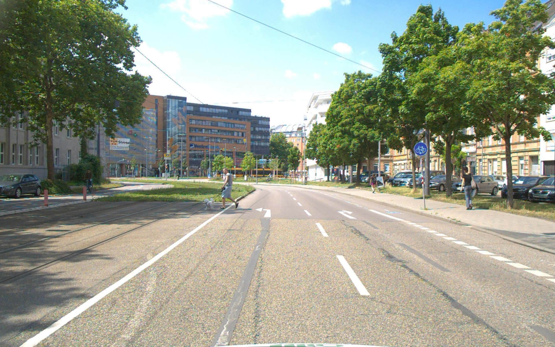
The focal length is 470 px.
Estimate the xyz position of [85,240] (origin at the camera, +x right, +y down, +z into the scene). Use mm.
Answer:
(-4483, 1513, 10669)

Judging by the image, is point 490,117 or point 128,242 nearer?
point 128,242

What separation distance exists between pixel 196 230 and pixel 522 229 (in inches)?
375

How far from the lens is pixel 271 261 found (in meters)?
8.45

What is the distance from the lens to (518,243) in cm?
1178

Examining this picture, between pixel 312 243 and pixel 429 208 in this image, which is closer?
pixel 312 243

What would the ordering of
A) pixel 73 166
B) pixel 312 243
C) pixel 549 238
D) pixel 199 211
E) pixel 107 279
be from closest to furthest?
1. pixel 107 279
2. pixel 312 243
3. pixel 549 238
4. pixel 199 211
5. pixel 73 166

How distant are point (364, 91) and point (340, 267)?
21202 millimetres

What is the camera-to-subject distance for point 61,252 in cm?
922

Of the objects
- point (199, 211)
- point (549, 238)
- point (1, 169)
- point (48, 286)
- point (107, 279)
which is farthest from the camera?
point (1, 169)

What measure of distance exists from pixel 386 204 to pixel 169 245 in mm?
18421

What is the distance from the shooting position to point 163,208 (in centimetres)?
1953

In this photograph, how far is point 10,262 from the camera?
805cm

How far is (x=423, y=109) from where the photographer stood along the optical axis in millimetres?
28818

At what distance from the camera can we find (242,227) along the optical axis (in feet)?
43.7

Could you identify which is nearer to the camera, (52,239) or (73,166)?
(52,239)

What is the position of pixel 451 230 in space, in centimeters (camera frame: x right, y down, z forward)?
(504, 169, 1391)

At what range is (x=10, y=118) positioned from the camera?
149 feet

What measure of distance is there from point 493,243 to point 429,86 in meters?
9.64

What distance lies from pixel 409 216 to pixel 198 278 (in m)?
13.3

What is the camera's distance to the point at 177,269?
303 inches

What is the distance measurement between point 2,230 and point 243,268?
8.34 metres

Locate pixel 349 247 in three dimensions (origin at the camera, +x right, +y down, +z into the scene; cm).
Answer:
(145, 159, 1011)
